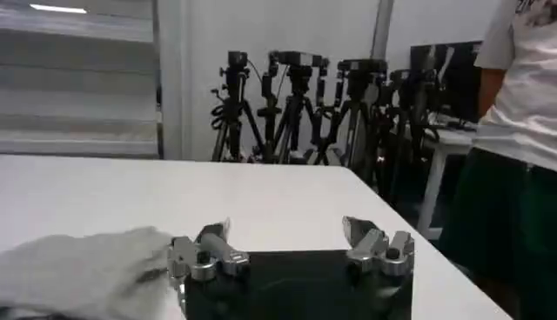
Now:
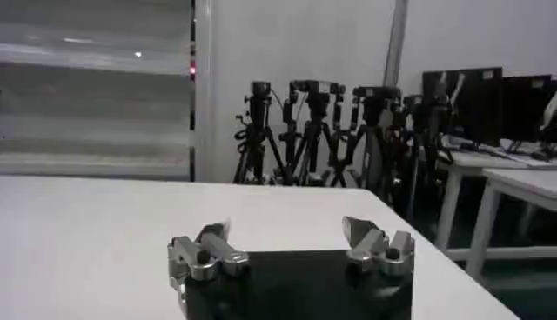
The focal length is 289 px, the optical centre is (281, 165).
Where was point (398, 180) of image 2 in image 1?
[382, 158]
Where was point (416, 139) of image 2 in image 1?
[402, 116]
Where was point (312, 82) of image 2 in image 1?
[293, 53]
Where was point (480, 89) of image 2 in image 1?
[468, 63]
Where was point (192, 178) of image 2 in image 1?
[161, 156]
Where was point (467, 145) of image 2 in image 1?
[454, 123]
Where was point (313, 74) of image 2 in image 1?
[294, 44]
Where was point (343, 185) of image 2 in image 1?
[326, 164]
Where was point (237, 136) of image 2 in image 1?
[213, 113]
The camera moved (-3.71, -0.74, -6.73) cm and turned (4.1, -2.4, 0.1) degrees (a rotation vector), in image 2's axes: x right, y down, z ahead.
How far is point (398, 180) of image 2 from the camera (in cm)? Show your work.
In image 1: (382, 158)
Lens distortion: small
Corrected for the turn = (382, 158) rotated by (-4.1, 2.4, -0.1) degrees = (396, 179)
Parallax in x = 396 − 398 = -2 px, too small to triangulate
Estimated depth ≈ 124.7 cm
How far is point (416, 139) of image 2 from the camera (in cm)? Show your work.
In image 1: (402, 116)
Lens distortion: small
Corrected for the turn = (402, 116) rotated by (-4.1, 2.4, -0.1) degrees = (415, 136)
Parallax in y = 136 − 139 = -3 px, too small to triangulate
Estimated depth ≈ 135.3 cm
